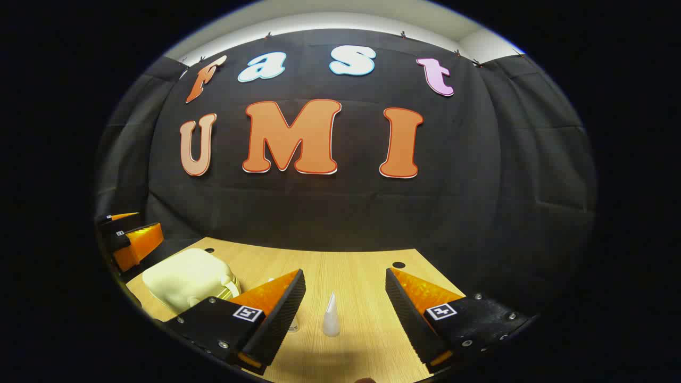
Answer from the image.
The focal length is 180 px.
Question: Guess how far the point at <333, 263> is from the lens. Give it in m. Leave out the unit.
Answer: 0.608

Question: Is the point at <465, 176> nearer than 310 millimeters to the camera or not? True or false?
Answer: false

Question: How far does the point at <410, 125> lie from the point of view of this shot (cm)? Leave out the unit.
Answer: 55.7

